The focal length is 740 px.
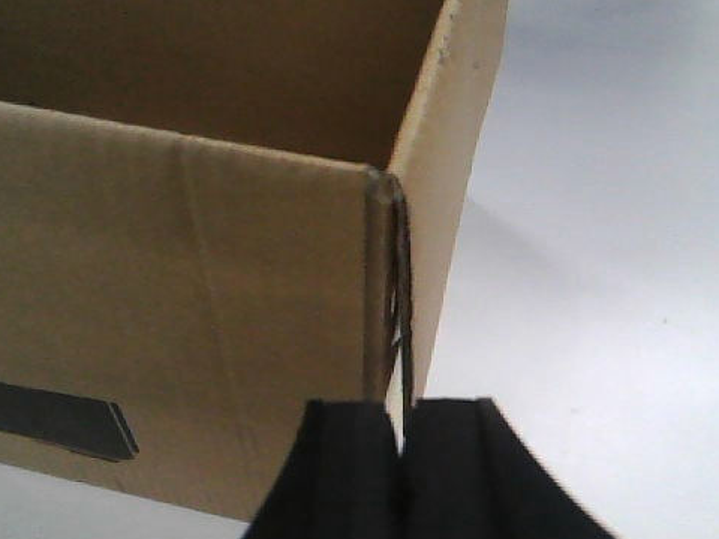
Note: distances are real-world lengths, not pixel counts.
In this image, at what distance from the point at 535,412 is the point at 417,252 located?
0.789 ft

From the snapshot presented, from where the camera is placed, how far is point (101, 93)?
0.514 m

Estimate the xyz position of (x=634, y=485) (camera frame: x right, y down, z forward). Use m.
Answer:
(0.148, 0.117, 0.400)

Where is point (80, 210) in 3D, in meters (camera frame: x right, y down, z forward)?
(-0.077, -0.016, 0.209)

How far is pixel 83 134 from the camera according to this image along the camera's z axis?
0.190 meters

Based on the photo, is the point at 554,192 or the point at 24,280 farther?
the point at 554,192

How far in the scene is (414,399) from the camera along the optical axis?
0.211 meters

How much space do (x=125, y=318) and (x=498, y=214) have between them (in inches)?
13.11

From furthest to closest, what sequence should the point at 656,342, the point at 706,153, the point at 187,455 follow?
the point at 706,153 → the point at 656,342 → the point at 187,455

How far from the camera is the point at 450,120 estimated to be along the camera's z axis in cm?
26.5

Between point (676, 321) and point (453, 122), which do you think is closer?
point (453, 122)

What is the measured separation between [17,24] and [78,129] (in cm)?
36.1

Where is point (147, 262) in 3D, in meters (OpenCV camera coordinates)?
(-0.061, -0.002, 0.217)

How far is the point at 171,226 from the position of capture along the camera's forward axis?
20.4 cm

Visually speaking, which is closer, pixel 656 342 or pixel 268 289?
pixel 268 289

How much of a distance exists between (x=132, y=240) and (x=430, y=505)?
0.148 metres

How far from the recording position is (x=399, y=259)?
200 millimetres

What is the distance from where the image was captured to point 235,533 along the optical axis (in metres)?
0.382

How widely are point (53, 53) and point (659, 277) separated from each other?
42.9 centimetres

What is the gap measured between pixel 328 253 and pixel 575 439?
0.274 metres

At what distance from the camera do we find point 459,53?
26.3 centimetres

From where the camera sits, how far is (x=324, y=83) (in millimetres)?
464

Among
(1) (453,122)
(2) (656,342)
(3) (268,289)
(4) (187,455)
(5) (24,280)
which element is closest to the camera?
(3) (268,289)
